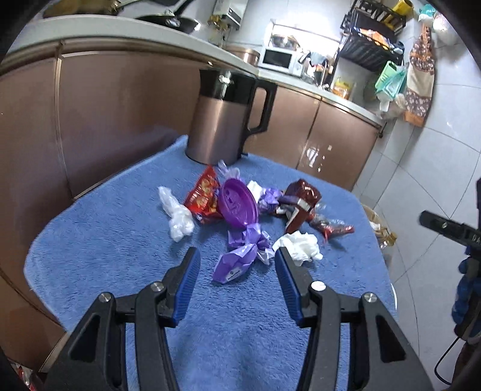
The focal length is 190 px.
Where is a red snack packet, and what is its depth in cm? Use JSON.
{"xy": [204, 195], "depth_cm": 26.7}
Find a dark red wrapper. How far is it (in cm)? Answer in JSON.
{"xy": [302, 188], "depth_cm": 29.1}
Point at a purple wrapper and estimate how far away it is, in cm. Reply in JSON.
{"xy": [237, 263], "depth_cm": 19.8}
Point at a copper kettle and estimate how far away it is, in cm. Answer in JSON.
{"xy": [222, 120], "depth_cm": 39.9}
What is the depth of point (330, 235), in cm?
30.7
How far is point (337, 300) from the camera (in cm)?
6.3
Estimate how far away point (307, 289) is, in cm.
7.4
